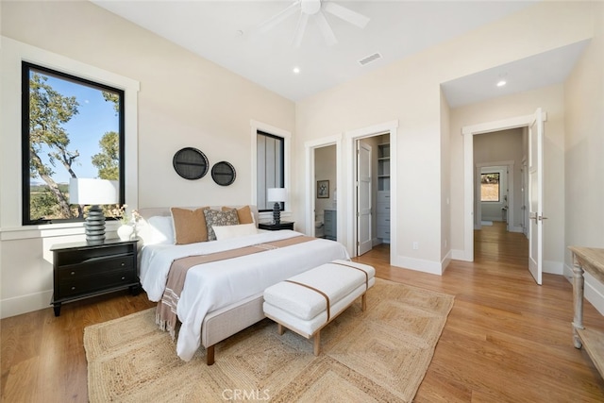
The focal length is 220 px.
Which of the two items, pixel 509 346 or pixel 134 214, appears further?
pixel 134 214

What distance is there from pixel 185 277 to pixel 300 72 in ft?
12.3

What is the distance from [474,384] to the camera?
1334 mm

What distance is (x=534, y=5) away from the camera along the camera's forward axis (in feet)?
8.13

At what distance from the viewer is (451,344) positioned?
5.58 ft

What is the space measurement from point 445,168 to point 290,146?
120 inches

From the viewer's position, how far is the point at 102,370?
1447 mm

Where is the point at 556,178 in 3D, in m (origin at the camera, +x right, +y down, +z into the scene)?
(3.72, -0.33, 3.18)

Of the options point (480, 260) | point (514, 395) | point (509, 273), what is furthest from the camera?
point (480, 260)

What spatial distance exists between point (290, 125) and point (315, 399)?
15.3 ft

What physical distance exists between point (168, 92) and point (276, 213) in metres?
2.55

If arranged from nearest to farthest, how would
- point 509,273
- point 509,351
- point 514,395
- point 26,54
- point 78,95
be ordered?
point 514,395, point 509,351, point 26,54, point 78,95, point 509,273

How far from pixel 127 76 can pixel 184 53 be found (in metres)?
0.93

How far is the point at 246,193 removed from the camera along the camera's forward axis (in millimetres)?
4090

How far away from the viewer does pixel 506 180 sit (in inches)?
308

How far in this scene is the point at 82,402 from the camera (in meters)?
1.22

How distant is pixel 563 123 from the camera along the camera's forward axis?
313 cm

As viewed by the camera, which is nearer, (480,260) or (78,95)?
(78,95)

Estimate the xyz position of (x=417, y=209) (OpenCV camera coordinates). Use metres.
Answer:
(1.83, 0.13, 3.43)

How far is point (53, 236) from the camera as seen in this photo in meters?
2.29

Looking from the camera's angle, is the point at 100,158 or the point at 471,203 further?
the point at 471,203

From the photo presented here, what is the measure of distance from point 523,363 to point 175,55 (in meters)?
5.02

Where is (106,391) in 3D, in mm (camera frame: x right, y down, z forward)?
(-1163, 1127, 1288)
